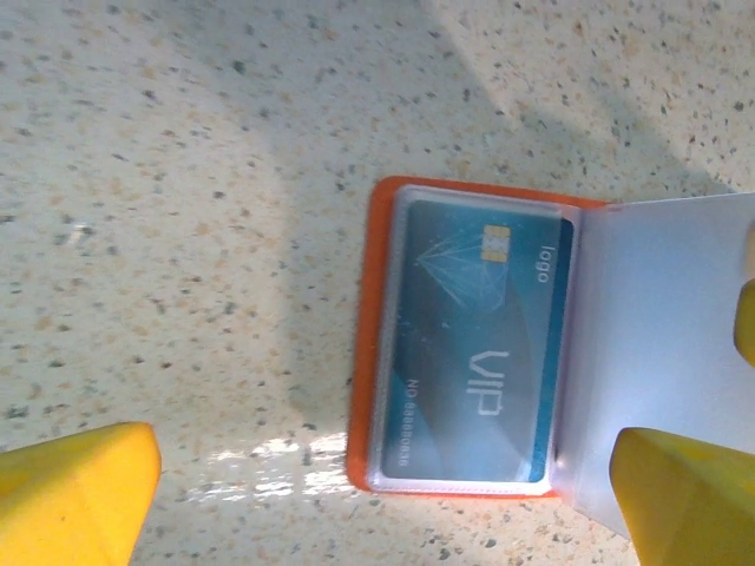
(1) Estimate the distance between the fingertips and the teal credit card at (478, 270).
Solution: The teal credit card is 69 mm away.
